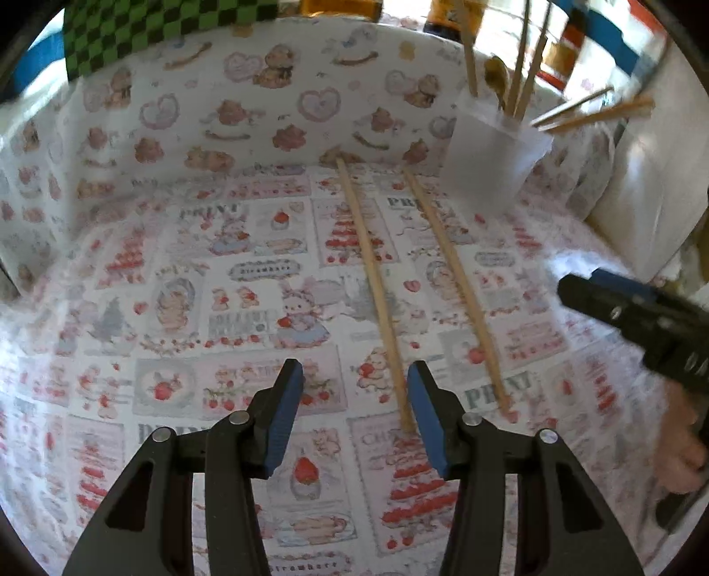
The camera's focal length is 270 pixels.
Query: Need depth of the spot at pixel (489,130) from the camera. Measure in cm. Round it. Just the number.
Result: 16
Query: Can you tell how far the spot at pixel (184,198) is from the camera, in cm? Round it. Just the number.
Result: 20
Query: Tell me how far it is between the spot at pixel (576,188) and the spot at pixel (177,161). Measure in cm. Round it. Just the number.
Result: 60
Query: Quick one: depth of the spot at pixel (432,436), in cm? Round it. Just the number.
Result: 8
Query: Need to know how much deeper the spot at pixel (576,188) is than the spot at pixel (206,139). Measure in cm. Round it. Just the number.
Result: 17
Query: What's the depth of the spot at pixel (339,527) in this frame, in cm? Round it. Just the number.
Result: 9
